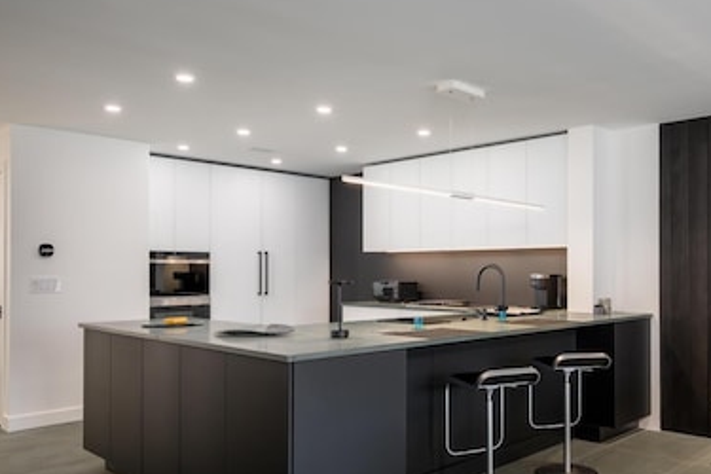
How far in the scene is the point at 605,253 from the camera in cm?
515

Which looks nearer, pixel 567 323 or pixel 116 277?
pixel 567 323

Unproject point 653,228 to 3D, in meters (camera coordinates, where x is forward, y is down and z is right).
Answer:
(4.95, -0.07, 2.47)

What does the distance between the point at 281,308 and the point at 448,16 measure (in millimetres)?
5287

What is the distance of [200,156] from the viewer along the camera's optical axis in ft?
22.4

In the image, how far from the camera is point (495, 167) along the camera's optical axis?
585 centimetres

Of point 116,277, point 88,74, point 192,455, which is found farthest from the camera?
point 116,277

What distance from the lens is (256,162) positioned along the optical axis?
7.15 meters

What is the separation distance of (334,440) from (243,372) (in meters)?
0.52

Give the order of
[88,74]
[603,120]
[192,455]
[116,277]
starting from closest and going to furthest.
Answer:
[192,455] < [88,74] < [603,120] < [116,277]

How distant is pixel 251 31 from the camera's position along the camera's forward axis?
10.6 feet

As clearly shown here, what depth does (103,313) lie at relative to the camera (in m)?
5.86

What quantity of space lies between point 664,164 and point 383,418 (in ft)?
11.1

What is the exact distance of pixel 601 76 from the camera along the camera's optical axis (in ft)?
12.3

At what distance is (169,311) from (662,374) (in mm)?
4721

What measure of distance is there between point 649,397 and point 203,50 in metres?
4.16

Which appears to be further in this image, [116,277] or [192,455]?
[116,277]

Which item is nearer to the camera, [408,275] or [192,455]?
[192,455]

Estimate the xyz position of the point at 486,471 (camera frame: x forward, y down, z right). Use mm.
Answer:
(3703, 1423, 798)

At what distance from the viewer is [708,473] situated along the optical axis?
12.3 feet

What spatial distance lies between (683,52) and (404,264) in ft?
14.8

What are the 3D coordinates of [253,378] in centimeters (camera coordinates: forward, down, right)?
(289, 64, -45)

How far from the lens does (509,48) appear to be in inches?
131
